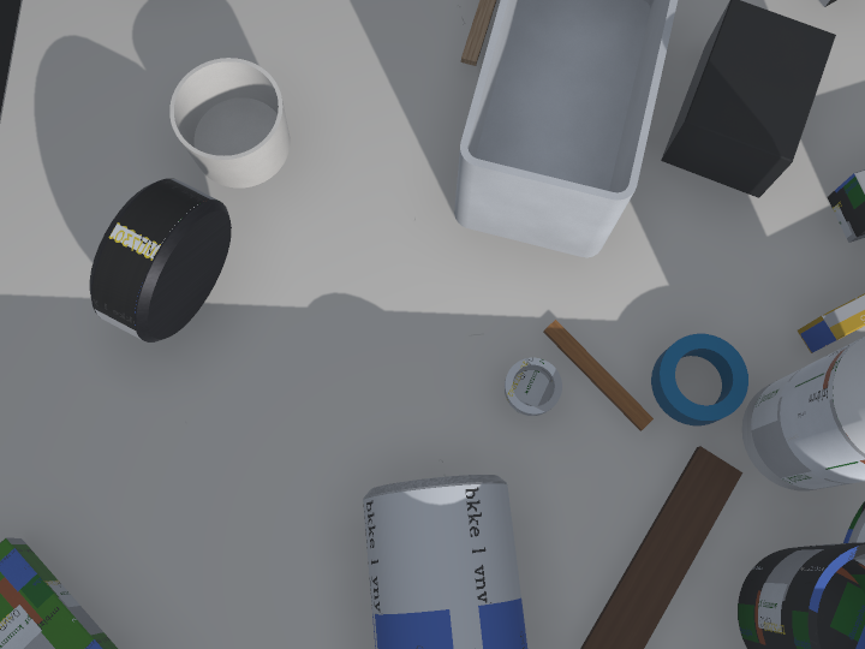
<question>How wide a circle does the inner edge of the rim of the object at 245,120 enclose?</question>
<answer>approximately 59 millimeters</answer>
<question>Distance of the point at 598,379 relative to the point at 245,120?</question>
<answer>approximately 262 millimeters</answer>
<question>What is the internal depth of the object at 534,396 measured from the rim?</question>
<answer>approximately 11 millimeters</answer>
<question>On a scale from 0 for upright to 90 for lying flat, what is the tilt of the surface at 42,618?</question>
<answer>approximately 90 degrees</answer>
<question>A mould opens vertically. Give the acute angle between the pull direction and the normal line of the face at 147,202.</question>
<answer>approximately 23 degrees</answer>
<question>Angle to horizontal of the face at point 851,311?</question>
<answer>approximately 0 degrees</answer>
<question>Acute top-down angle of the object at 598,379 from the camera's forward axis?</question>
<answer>approximately 45 degrees</answer>
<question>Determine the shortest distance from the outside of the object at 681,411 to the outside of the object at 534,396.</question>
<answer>approximately 53 millimeters</answer>
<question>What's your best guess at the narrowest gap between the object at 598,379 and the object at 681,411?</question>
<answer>approximately 9 millimeters</answer>
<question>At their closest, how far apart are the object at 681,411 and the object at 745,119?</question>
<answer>approximately 99 millimeters</answer>
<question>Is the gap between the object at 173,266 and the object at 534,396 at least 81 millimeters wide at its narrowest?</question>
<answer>yep</answer>
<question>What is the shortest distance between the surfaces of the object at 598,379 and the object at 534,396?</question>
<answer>approximately 14 millimeters</answer>
